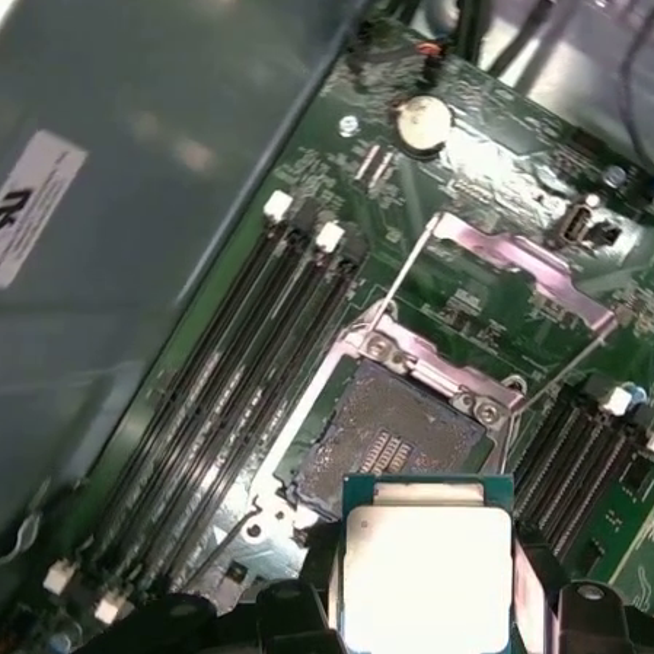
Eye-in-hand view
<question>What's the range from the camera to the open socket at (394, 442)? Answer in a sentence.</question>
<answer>Its depth is about 0.212 m.</answer>
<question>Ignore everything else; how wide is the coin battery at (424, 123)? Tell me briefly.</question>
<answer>Best guess: 0.020 m.</answer>
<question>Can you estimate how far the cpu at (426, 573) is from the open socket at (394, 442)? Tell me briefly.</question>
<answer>approx 0.067 m</answer>
